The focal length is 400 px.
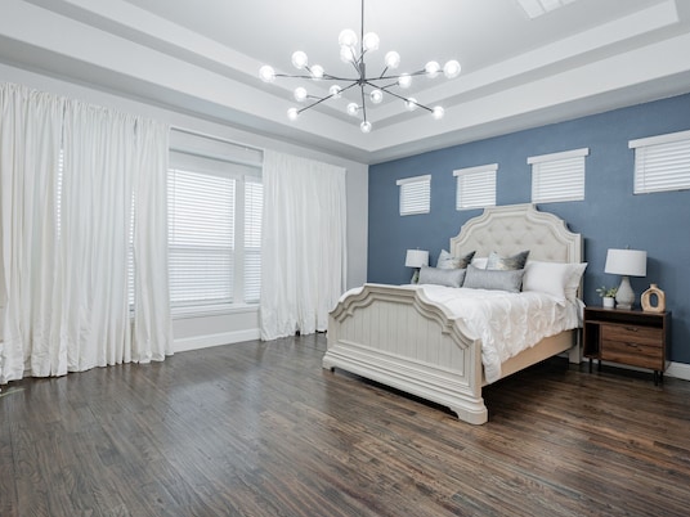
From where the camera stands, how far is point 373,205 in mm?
6450

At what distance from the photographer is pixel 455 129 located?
185 inches

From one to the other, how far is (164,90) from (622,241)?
184 inches

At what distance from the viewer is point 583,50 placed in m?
3.40

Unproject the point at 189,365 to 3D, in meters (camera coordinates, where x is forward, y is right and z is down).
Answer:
(3.92, -1.49, 1.04)

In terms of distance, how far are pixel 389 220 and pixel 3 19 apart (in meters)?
4.65

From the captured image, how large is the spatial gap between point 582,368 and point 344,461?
293 centimetres

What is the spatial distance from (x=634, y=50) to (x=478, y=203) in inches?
85.4

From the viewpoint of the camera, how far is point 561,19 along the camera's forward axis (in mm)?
3197

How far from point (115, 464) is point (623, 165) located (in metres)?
4.74

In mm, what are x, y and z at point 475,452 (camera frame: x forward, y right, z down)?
(2216, 731, 1080)

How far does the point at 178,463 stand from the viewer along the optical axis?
212 centimetres

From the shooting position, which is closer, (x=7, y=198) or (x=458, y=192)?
(x=7, y=198)

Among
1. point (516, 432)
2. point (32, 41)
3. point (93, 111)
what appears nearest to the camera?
point (516, 432)

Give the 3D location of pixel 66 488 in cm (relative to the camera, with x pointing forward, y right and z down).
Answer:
(191, -129, 106)

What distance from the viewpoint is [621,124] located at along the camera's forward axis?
3.87 m

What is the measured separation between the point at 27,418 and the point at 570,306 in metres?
4.44

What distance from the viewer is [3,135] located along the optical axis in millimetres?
3305

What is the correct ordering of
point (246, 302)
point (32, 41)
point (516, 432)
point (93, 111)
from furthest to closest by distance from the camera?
point (246, 302), point (93, 111), point (32, 41), point (516, 432)

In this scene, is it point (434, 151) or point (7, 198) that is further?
point (434, 151)

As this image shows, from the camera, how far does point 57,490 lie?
6.22ft

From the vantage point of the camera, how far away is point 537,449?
7.35 feet

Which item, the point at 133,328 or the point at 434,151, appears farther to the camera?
the point at 434,151
